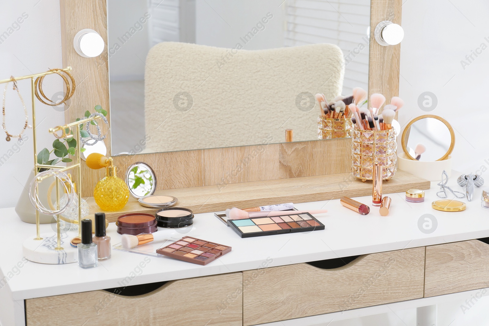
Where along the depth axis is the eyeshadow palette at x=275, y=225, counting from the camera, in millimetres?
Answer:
Around 1278 millimetres.
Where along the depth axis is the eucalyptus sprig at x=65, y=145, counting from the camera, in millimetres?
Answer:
Around 1337 millimetres.
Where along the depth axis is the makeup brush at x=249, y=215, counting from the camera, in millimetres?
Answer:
Around 1319 millimetres.
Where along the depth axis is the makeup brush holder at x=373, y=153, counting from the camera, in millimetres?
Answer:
Around 1461 millimetres.
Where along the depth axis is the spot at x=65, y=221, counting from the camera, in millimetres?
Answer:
Around 1278 millimetres.
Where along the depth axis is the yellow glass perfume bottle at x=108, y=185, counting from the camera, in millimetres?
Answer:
Around 1298 millimetres.
